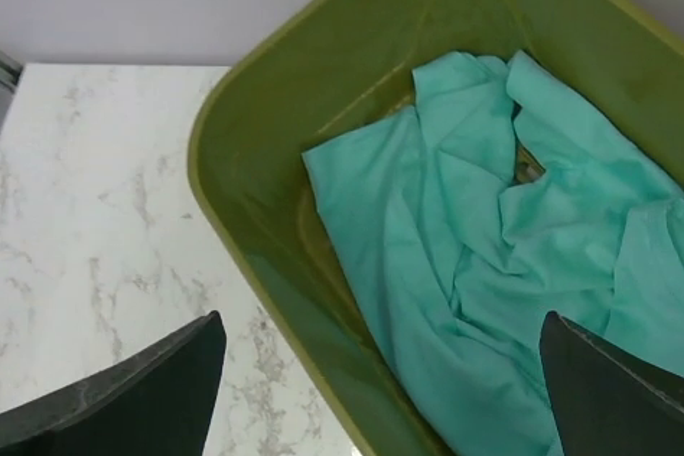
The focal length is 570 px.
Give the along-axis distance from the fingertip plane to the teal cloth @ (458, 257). Estimated 0.202m.
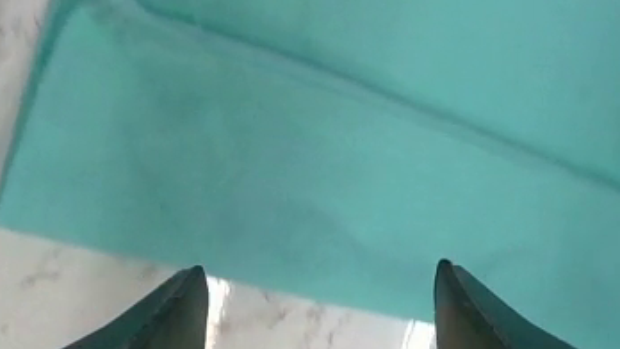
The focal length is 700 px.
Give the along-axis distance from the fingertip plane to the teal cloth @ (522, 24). Estimated 0.246m.
